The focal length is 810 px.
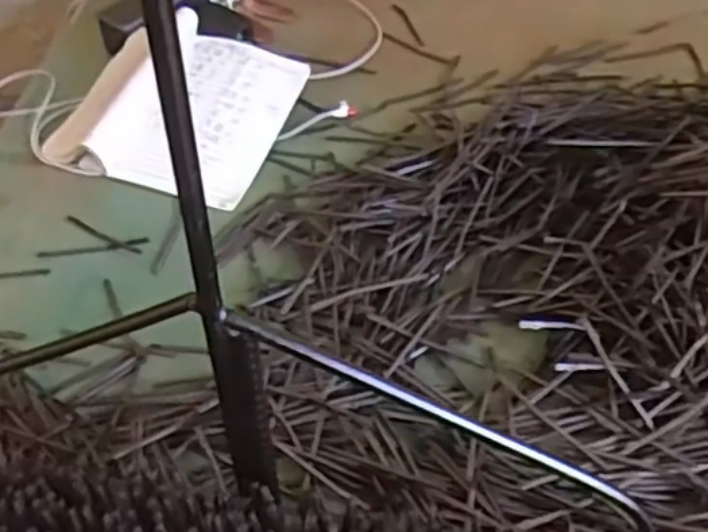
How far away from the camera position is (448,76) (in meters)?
0.895

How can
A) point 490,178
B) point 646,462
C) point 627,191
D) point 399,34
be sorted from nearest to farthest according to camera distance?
point 646,462 → point 627,191 → point 490,178 → point 399,34

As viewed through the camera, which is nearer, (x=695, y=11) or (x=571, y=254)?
(x=571, y=254)

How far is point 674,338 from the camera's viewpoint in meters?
0.588

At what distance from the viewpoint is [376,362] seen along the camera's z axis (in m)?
0.597

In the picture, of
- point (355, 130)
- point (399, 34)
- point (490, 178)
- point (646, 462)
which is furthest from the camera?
point (399, 34)

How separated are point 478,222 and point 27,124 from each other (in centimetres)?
48.8

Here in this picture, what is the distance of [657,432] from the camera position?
21.62 inches

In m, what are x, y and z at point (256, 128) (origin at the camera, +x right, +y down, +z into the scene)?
(-0.097, -0.137, 0.807)

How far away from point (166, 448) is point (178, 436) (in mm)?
12

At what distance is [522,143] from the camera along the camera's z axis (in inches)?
28.83

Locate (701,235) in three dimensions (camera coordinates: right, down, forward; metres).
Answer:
(0.257, -0.022, 0.613)

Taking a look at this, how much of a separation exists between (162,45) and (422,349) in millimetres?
408

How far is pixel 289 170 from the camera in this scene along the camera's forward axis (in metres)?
0.789

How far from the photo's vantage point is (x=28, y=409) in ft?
1.906

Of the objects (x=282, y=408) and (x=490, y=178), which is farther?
(x=490, y=178)

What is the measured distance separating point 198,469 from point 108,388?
0.338 ft

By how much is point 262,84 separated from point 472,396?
1.351 ft

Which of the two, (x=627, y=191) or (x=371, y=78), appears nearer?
(x=627, y=191)

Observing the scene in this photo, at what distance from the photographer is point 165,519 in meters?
0.399

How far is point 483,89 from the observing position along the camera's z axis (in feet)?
2.846

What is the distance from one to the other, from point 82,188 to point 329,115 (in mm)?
259

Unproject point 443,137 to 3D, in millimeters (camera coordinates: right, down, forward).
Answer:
(87, -126, 797)
